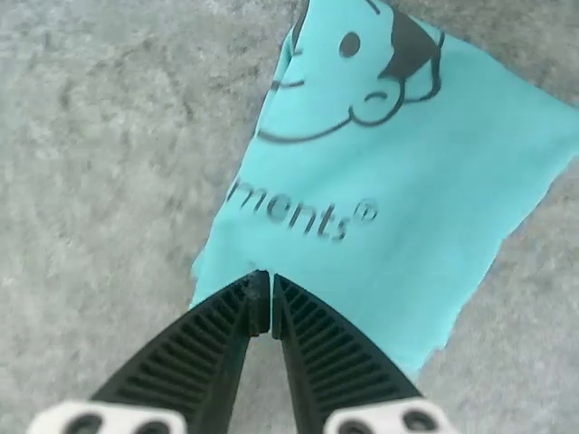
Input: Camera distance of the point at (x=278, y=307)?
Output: 12 cm
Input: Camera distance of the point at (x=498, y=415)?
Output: 27 cm
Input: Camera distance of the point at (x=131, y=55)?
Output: 19 cm
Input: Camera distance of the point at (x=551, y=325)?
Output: 25 cm
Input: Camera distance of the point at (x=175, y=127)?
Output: 20 cm
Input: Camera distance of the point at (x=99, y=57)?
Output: 19 cm
